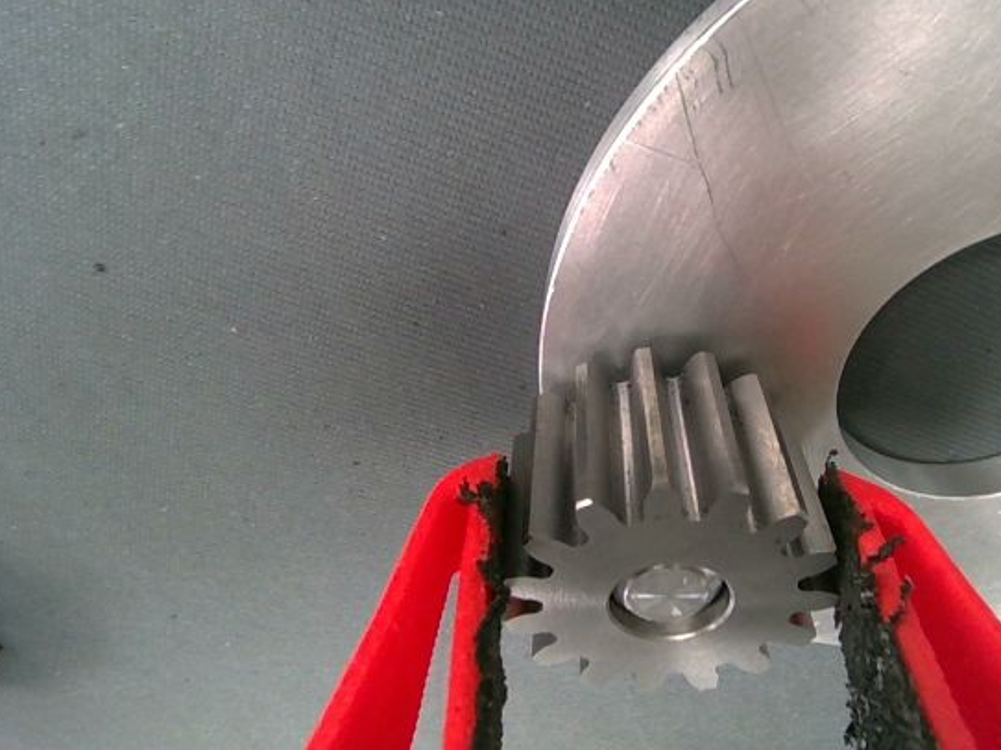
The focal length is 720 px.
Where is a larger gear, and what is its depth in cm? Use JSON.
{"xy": [673, 523], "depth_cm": 8.0}
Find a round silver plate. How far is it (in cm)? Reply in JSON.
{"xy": [885, 102], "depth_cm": 8.3}
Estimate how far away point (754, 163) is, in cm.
8.7
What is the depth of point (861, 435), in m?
0.122
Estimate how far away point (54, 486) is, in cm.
12.3
